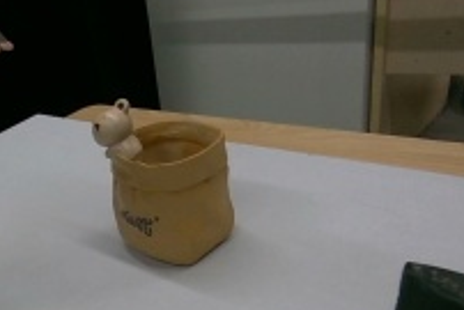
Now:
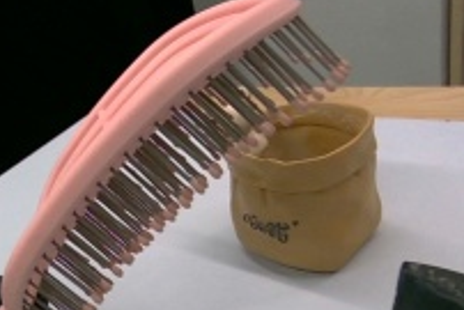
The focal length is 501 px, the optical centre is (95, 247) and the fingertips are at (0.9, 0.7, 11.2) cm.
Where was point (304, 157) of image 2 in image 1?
[163, 161]
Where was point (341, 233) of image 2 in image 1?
[195, 231]
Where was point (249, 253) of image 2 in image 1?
[127, 247]
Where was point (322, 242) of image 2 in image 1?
[180, 238]
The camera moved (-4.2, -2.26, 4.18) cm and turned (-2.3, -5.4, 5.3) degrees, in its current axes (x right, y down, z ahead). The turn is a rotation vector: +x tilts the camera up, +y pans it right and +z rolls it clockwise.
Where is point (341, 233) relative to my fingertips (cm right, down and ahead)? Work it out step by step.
In image 1: (195, 231)
Lens distortion: small
With the camera's turn undone = (195, 231) rotated by (2.3, 5.4, -5.3) degrees = (243, 199)
Disparity in x = 243 - 341 = -98 px
Pixels from centre = 243 - 95 = 148 px
Depth = (focal length × move right - pixels from centre × move ahead) / disparity = (501 × (-4.2) - 148 × 4.18) / (-98) = (-2104.2 - 618.64) / (-98) = -2722.84 / (-98) = 27.8 cm
Right of the camera = (x - centre x) × depth / focal length = (341 - 95) × 27.8 / 501 = 13.7 cm
Down from the camera = (y - centre y) × depth / focal length = (233 - 247) × 27.8 / 501 = -0.8 cm
From the fingertips = (right, down, depth) - fingertips = (13.7, -0.8, 27.8) - (0.9, 0.7, 11.2) = (12.8, -1.5, 16.6) cm
Between the fingers? no
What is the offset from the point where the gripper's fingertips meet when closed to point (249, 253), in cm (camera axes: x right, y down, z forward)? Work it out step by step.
In image 1: (127, 247)
Lens distortion: small
With the camera's turn undone = (127, 247) rotated by (2.3, 5.4, -5.3) degrees = (174, 222)
Disparity in x = 174 - 249 = -75 px
Pixels from centre = 174 - 95 = 79 px
Depth = (focal length × move right - pixels from centre × move ahead) / disparity = (501 × (-4.2) - 79 × 4.18) / (-75) = (-2104.2 - 330.22) / (-75) = -2434.42 / (-75) = 32.5 cm
Right of the camera = (x - centre x) × depth / focal length = (249 - 95) × 32.5 / 501 = 10.0 cm
Down from the camera = (y - centre y) × depth / focal length = (253 - 247) × 32.5 / 501 = 0.4 cm
From the fingertips = (right, down, depth) - fingertips = (10.0, 0.4, 32.5) - (0.9, 0.7, 11.2) = (9.1, -0.3, 21.3) cm
Between the fingers? no
